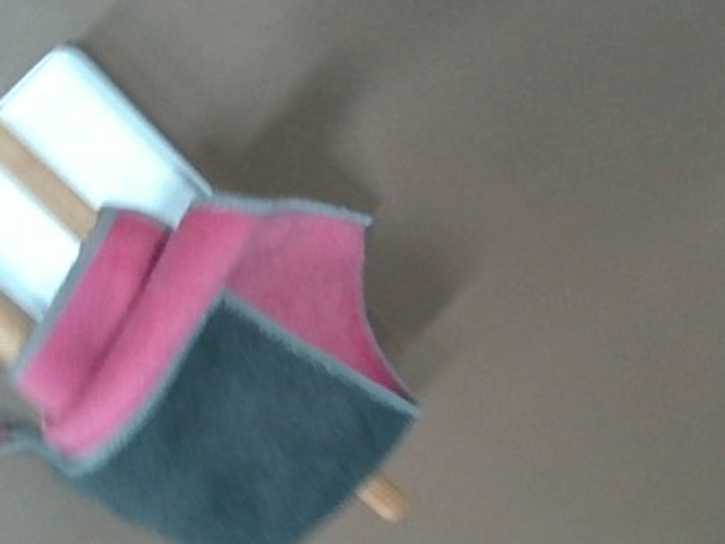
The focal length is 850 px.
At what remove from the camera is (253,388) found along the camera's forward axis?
0.324 metres

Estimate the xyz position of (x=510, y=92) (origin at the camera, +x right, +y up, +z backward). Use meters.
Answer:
(0.073, 0.089, -0.423)

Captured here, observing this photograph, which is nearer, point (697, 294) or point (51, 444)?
point (51, 444)

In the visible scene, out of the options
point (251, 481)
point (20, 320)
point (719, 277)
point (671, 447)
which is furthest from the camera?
point (671, 447)

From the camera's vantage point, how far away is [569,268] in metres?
0.458

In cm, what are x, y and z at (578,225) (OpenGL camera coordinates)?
(11.4, 2.5, -45.1)

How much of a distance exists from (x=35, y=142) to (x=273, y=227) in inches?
5.08

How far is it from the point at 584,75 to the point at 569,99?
1.4 centimetres

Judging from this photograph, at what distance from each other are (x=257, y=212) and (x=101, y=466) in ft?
0.359

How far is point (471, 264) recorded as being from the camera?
448 mm

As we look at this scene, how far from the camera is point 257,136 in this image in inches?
16.08

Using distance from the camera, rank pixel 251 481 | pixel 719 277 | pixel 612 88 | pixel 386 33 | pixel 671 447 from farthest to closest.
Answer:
pixel 671 447
pixel 719 277
pixel 612 88
pixel 386 33
pixel 251 481

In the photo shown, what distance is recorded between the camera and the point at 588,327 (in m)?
0.471

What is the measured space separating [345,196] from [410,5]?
0.096 meters

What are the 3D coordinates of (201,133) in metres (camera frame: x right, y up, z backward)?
(-0.077, 0.066, -0.403)

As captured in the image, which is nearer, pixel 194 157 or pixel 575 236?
pixel 194 157

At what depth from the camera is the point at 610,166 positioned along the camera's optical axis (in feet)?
1.456

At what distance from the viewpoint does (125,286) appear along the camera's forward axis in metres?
0.298

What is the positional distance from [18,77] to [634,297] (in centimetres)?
33.6

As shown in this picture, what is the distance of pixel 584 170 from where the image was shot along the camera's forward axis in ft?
1.451

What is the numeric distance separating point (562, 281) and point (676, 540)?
0.198 metres

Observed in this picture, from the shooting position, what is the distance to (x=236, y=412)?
322 mm

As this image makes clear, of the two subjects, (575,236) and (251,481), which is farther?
(575,236)
